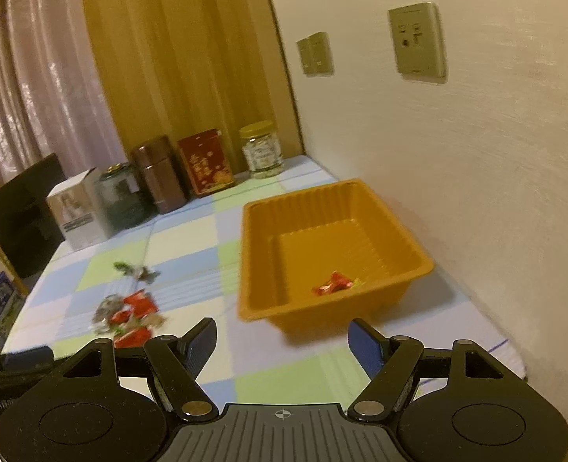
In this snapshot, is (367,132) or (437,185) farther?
(367,132)

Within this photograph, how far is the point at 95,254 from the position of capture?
25.42 inches

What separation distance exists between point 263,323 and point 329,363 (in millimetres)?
106

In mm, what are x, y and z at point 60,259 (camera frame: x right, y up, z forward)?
(-647, -69, 672)

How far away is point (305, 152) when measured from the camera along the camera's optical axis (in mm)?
873

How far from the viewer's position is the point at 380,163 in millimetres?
450

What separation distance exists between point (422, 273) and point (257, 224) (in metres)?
0.289

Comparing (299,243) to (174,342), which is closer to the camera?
(174,342)

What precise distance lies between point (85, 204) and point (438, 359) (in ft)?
2.629

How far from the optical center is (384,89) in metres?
0.361

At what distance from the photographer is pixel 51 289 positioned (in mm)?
546

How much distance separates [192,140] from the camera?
0.680m

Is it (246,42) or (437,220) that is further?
(246,42)

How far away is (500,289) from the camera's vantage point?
24.7cm

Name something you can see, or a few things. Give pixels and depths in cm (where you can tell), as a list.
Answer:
- red candy (332,284)
- orange tray (416,252): 30.4 cm

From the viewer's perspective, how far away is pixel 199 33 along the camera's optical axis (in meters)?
0.634

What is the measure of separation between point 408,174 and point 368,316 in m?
0.203

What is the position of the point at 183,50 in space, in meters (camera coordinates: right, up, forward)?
(-0.263, 0.487, 0.647)
